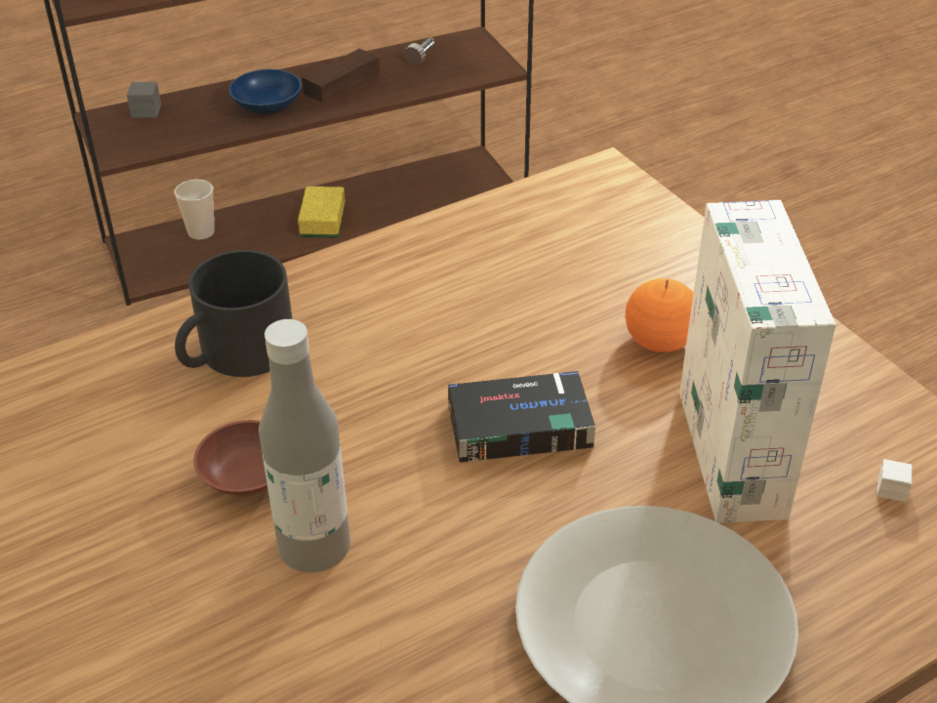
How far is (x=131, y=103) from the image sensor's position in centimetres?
217.6

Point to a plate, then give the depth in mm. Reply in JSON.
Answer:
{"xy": [655, 611], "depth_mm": 994}

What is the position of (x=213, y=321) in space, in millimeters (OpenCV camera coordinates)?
(-236, -27, 1168)

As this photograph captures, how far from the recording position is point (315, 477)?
0.960 m

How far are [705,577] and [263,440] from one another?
369 mm

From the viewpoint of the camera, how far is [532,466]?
3.667 feet

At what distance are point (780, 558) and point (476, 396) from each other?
29.9 centimetres

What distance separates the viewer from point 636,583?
39.94 inches

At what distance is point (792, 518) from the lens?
107.0 cm

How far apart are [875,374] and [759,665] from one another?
1.235 ft

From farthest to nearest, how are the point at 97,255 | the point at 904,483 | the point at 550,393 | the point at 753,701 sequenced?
the point at 97,255 → the point at 550,393 → the point at 904,483 → the point at 753,701

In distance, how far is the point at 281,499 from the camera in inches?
38.51

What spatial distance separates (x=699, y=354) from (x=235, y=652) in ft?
1.507

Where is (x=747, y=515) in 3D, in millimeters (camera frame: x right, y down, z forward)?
(234, 137, 1061)

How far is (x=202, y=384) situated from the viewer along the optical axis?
120.1cm

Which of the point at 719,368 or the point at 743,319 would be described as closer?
the point at 743,319

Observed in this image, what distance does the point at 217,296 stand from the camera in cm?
124.0

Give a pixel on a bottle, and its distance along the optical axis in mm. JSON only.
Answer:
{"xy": [302, 457], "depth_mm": 942}

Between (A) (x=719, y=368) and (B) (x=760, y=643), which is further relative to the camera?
(A) (x=719, y=368)
